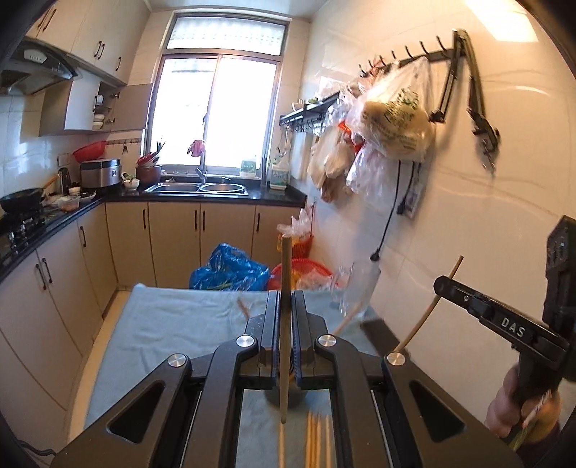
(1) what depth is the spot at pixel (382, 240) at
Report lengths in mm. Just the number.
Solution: 748
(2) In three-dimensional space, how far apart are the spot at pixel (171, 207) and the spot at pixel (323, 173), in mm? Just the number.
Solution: 952
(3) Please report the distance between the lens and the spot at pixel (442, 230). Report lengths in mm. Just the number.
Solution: 510
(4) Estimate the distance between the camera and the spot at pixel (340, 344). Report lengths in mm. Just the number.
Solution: 76
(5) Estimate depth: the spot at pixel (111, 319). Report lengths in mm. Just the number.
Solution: 1100
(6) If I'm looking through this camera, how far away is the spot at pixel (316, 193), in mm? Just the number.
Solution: 1328
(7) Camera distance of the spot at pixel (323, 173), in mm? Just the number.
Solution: 1038
